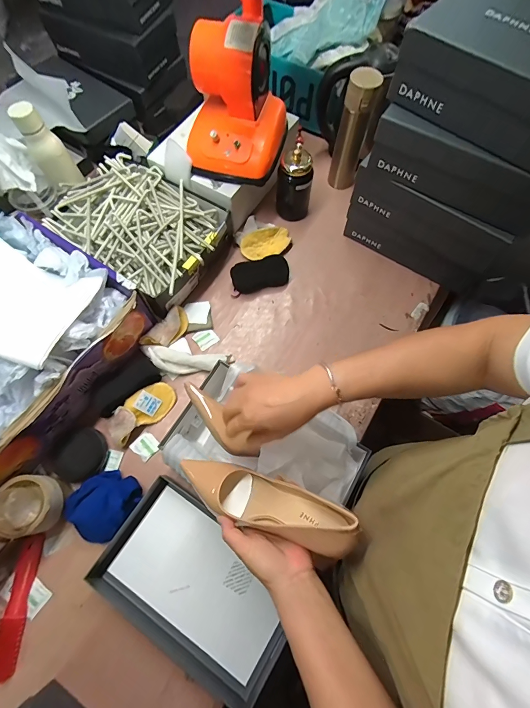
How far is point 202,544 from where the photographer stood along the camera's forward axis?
56.3cm

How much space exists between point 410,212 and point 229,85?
0.407 m

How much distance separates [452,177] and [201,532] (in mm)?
712

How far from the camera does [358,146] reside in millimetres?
749

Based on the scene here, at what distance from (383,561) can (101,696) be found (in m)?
0.504

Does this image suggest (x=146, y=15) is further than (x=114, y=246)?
Yes

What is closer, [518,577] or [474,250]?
[518,577]

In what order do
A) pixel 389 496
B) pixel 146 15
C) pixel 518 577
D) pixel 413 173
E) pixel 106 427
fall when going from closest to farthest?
pixel 518 577, pixel 389 496, pixel 413 173, pixel 106 427, pixel 146 15

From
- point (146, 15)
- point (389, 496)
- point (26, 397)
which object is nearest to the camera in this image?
point (389, 496)

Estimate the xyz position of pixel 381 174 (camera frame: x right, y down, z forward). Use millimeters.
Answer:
(210, -324, 607)

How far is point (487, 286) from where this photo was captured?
907mm

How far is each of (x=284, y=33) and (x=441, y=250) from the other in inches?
26.70

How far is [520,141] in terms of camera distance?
46.0 centimetres

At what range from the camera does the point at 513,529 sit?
212 mm

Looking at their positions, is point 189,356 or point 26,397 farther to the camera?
point 189,356

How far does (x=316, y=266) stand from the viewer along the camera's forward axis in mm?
764

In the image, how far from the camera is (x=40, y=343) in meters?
0.506

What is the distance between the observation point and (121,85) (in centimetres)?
86.1

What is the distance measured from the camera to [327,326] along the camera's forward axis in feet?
2.350

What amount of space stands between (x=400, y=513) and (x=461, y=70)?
556mm

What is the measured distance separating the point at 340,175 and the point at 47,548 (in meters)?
0.968

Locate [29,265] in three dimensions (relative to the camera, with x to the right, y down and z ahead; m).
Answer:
(-0.419, -0.158, 0.597)

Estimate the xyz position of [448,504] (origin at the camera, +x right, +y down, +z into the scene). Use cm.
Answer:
(14.7, 12.0, 26.7)
